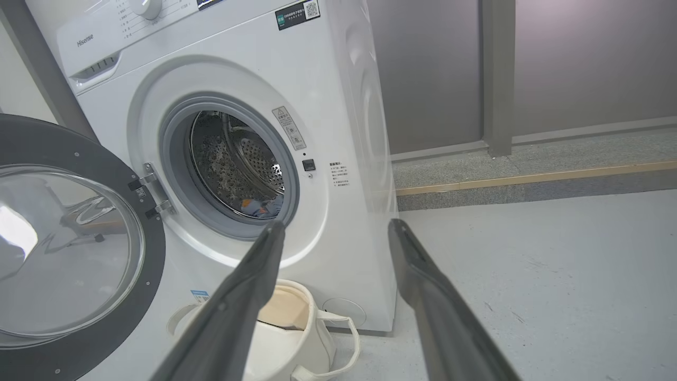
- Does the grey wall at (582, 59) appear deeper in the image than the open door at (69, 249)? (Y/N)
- Y
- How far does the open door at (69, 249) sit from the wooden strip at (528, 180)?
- 54.3 inches
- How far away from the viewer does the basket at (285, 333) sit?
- 25.6 inches
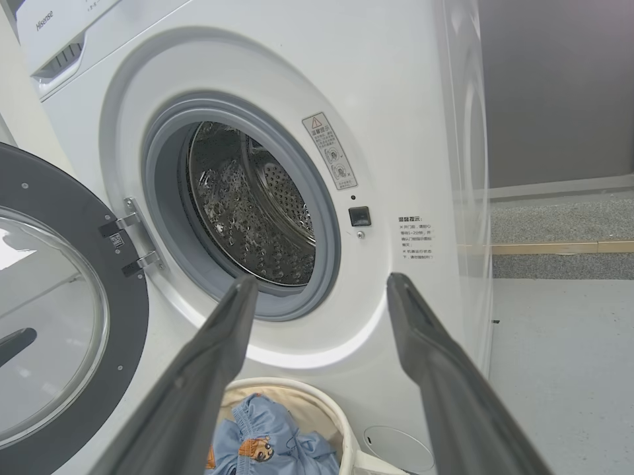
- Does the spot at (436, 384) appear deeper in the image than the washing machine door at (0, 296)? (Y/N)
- N
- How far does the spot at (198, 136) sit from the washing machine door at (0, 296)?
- 14.1 inches
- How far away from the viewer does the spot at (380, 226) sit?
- 14.0 inches
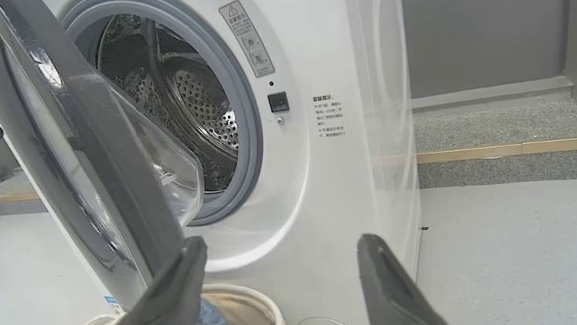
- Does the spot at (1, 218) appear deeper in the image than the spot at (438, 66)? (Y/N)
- Y
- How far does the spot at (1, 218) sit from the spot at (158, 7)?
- 79.7 inches
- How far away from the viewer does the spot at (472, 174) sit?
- 41.2 inches
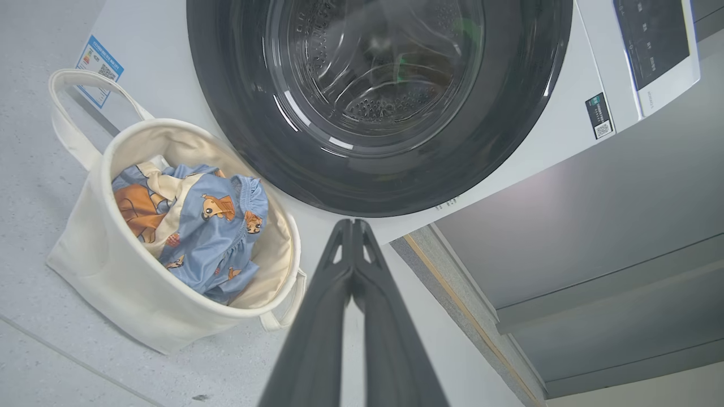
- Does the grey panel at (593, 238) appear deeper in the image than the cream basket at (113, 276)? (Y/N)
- Y
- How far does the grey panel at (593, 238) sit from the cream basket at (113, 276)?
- 80.1 inches
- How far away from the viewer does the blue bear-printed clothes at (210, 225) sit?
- 14.0 inches
